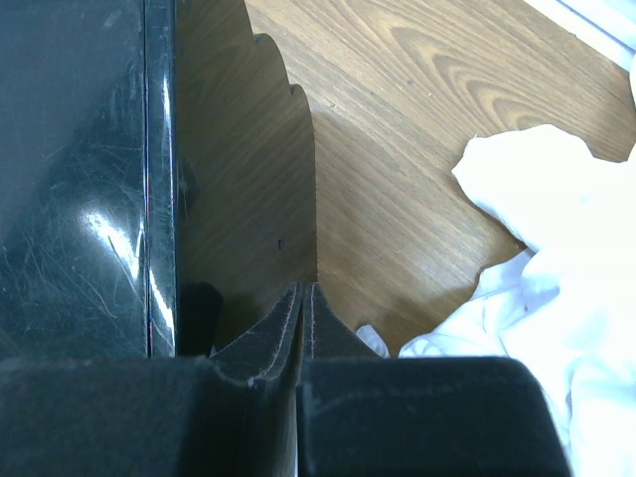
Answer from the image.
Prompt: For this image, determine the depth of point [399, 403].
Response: Along the camera's viewing axis, point [399, 403] is 3.2 centimetres out.

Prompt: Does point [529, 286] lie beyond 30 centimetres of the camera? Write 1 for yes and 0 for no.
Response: 0

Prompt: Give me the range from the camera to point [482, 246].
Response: The depth of point [482, 246] is 26.1 centimetres.

